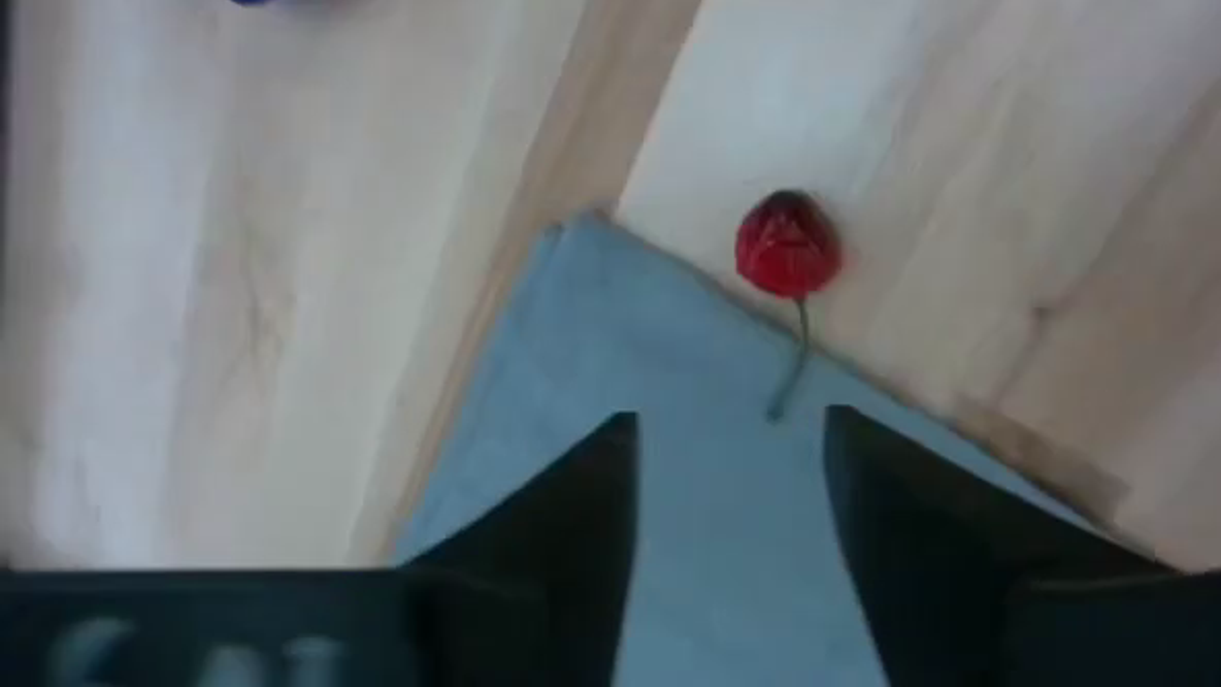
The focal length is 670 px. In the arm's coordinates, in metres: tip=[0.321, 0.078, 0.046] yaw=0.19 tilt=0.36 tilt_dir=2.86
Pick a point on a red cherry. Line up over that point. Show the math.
Red cherry: pixel (786, 248)
Going straight down, the gripper lands at: (782, 360)
Offset right in the picture ≈ 0.001 m
Offset up in the picture ≈ 0.028 m
Picture right, in the arm's axes = (cos(yaw), sin(yaw)) = (cos(0.19), sin(0.19)) = (0.982, 0.189)
Picture up, in the arm's axes = (-sin(yaw), cos(yaw)) = (-0.189, 0.982)
Move = offset right · picture right + offset up · picture up = 0.001 · (0.982, 0.189) + 0.028 · (-0.189, 0.982) = (-0.004, 0.028) m
Goal = tip + move = (0.321, 0.078) + (-0.004, 0.028) = (0.317, 0.106) m
Distance to move = √((-0.004)² + 0.028²) = 0.028 m
Already lined up (within 0.02 m)? 0.028 ≥ 0.02, so no
